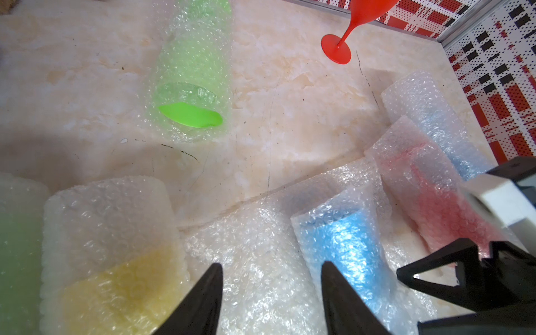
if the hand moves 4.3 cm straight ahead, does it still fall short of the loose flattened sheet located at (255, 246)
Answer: yes
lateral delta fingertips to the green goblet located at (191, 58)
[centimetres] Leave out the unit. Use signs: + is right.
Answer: -8.4
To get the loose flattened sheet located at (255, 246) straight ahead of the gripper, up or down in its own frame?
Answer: down
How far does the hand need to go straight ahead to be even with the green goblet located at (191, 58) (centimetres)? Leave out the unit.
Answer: 16.3
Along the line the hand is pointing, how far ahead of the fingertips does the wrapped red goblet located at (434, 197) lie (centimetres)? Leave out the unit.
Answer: 16.4
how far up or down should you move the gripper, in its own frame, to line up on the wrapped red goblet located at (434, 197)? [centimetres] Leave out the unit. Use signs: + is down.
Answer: 7.5
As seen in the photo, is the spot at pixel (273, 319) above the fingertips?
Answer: no
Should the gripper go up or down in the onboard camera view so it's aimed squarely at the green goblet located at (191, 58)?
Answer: up
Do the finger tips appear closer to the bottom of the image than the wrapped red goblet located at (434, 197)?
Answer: yes
